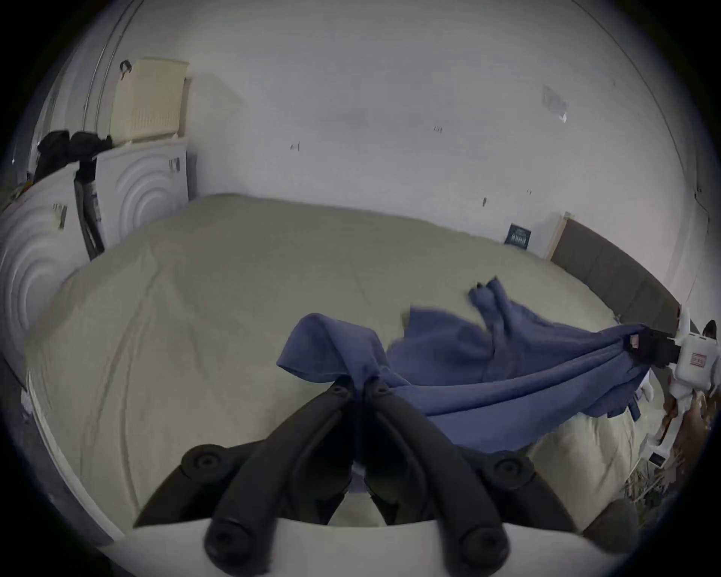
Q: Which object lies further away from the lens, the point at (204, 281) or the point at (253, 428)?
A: The point at (204, 281), it's more distant.
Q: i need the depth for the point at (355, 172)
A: About 90.0 cm from the camera.
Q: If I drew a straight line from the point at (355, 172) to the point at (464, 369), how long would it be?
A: I get 93.1 cm.
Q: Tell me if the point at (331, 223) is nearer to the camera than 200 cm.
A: Yep.
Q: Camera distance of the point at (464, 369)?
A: 25.8 cm.
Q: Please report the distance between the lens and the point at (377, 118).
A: Maybe 75.3 cm.
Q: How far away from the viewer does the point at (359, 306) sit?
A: 33.9 cm from the camera.
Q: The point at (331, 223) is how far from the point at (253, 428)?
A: Approximately 62.4 cm.
